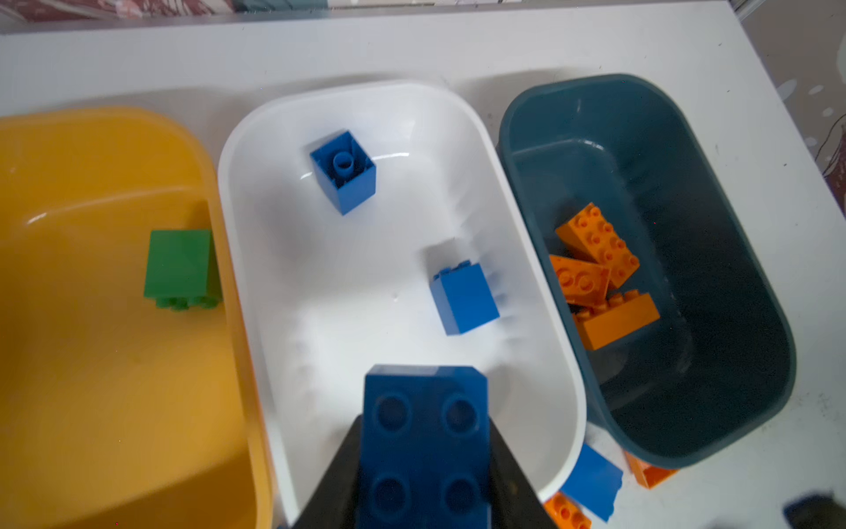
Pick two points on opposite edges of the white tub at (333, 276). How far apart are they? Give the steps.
Actual size ≈ 16.4 cm
Opposite edges: (247, 331), (542, 273)
Apparent size = √((542 - 247)² + (331 - 273)²) = 301 px
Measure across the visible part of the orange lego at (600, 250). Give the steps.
Actual size ≈ 6.3 cm
Opposite edges: (574, 216), (624, 281)
Apparent size = √((624 - 574)² + (281 - 216)²) = 82 px
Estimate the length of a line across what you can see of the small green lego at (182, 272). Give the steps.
Actual size ≈ 4.7 cm
Opposite edges: (182, 230), (183, 310)
Apparent size = √((183 - 182)² + (310 - 230)²) = 80 px
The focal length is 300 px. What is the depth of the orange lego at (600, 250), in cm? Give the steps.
Depth = focal length · actual size / apparent size = 300 · 6.3 / 82 = 23.0 cm
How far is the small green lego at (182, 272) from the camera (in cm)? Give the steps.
Depth = focal length · actual size / apparent size = 300 · 4.7 / 80 = 17.6 cm
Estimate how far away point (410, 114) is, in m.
0.214
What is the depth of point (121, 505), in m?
0.170
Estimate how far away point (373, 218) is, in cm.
23.5
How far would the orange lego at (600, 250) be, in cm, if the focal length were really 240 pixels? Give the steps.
Depth = focal length · actual size / apparent size = 240 · 6.3 / 82 = 18.4 cm
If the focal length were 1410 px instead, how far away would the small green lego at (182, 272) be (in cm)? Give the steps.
Depth = focal length · actual size / apparent size = 1410 · 4.7 / 80 = 82.8 cm
